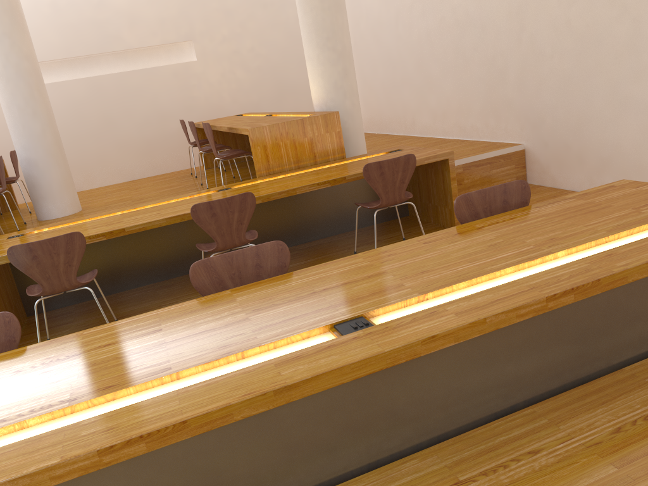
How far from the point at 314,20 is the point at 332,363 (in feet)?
13.3

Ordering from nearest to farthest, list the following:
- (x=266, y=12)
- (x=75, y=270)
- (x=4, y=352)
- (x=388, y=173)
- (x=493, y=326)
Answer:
(x=493, y=326), (x=4, y=352), (x=75, y=270), (x=388, y=173), (x=266, y=12)

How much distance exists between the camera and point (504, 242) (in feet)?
6.54

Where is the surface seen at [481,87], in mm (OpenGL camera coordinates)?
(1568, 1550, -5597)

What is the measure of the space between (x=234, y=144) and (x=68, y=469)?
6519 mm

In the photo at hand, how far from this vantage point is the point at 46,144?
542 centimetres

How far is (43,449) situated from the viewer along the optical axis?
121cm

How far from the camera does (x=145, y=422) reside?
1.24m

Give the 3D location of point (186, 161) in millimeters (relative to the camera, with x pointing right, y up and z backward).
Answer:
(-1898, 1130, -7738)

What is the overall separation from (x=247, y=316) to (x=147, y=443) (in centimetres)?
58

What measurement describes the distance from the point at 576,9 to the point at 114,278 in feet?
13.2

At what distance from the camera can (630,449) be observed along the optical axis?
135cm

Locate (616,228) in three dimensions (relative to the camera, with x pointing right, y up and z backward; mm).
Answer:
(1008, 51, -1937)

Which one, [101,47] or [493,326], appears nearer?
[493,326]

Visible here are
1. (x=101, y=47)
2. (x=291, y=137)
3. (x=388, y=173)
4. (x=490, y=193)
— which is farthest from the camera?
(x=101, y=47)

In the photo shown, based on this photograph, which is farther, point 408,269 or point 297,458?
point 408,269

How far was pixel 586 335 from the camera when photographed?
1.62 m

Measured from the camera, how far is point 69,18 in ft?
22.6

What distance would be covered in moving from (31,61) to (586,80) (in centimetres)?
490

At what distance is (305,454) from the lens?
1372 millimetres

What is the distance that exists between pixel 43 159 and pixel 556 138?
15.6ft

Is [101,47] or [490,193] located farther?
[101,47]

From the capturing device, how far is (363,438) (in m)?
1.42
